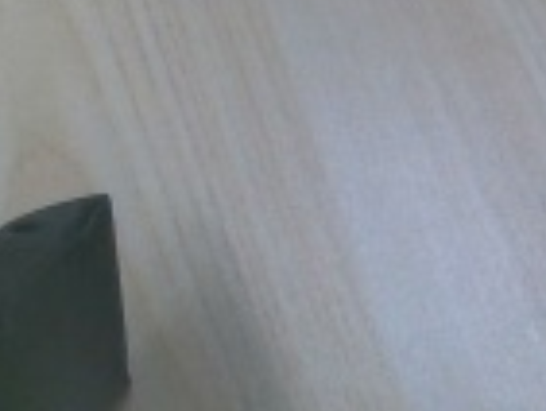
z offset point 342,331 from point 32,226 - 23 millimetres.
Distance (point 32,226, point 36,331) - 13 millimetres.
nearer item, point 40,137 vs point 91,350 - Point 91,350.
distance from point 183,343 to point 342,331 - 20 millimetres.
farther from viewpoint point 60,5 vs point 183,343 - Point 60,5.
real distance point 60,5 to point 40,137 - 25 millimetres.
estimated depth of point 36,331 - 72 millimetres.
